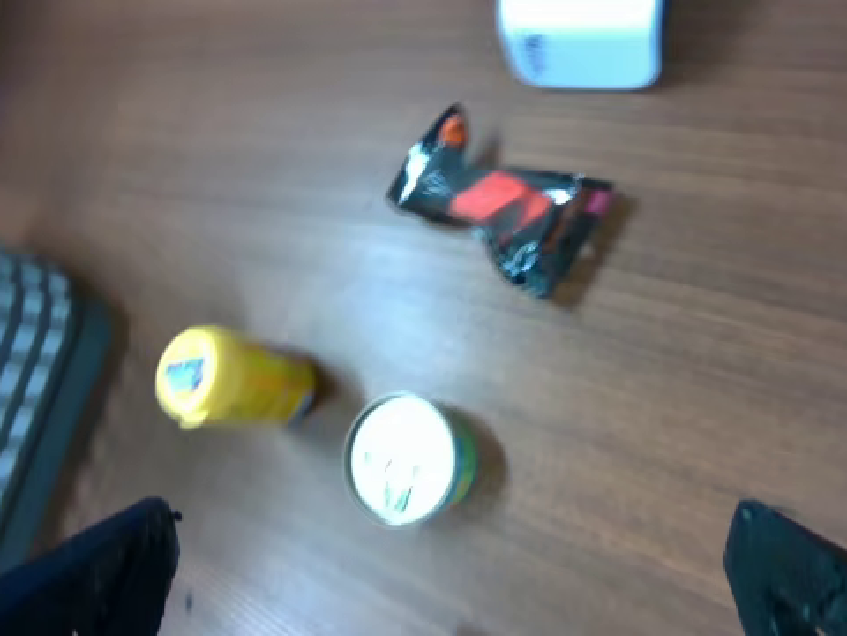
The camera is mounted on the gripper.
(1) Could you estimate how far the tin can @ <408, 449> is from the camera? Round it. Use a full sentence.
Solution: The tin can @ <408, 449> lies at roughly 33 cm from the camera.
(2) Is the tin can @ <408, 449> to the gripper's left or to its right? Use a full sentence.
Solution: To line up with the tin can @ <408, 449>, the gripper must shift left.
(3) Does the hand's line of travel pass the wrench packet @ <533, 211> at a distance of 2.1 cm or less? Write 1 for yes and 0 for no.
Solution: 0
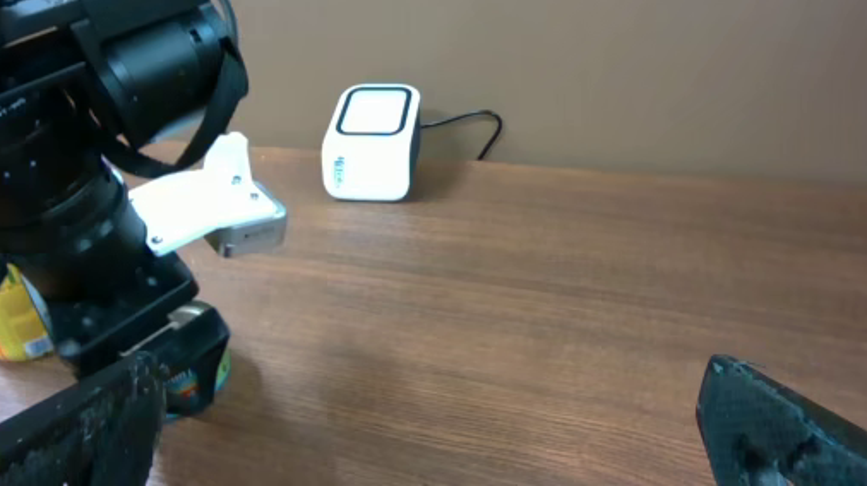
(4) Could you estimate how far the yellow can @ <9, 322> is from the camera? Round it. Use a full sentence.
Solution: The yellow can @ <9, 322> lies at roughly 35 cm from the camera.
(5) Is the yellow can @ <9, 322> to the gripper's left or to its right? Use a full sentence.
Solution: To line up with the yellow can @ <9, 322>, the gripper must shift left.
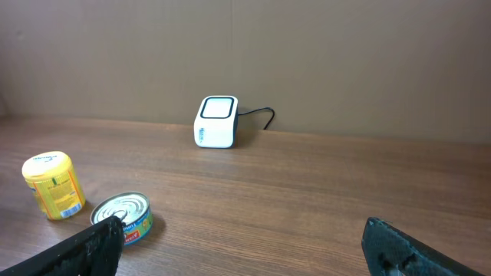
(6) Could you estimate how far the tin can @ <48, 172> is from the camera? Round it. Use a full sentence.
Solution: The tin can @ <48, 172> lies at roughly 34 cm from the camera.
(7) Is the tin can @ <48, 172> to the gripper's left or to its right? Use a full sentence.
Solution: To line up with the tin can @ <48, 172>, the gripper must shift left.
